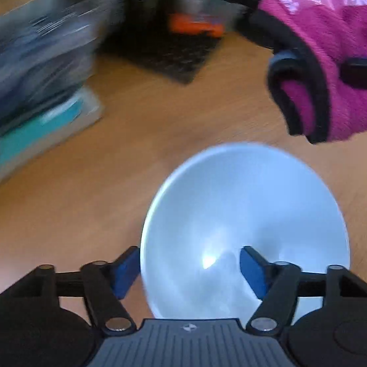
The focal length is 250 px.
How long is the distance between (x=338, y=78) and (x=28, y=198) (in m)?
0.237

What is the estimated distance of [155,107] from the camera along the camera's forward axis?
0.739 feet

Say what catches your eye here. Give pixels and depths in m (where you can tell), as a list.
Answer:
- black mat (163, 55): 0.253 m
- wooden table (68, 210): 0.179 m
- pink cloth (365, 45)
- white bowl (243, 210)

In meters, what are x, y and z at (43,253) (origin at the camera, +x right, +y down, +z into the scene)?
(-0.109, 0.051, 0.164)

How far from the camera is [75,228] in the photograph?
176mm

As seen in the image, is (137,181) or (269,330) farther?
(137,181)

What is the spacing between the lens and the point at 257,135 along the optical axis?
0.230m

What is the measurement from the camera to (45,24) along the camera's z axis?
0.145 metres

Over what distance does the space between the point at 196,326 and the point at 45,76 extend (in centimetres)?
22.7

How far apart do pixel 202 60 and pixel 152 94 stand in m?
0.078

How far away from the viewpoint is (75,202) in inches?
7.19

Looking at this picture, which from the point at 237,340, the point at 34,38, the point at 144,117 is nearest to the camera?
the point at 237,340

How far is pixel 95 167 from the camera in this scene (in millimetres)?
196

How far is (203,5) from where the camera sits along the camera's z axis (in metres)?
0.277

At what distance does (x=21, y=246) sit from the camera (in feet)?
0.532

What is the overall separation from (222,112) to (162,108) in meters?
0.058

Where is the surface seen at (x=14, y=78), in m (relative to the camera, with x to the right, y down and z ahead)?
(-0.147, -0.095, 0.165)
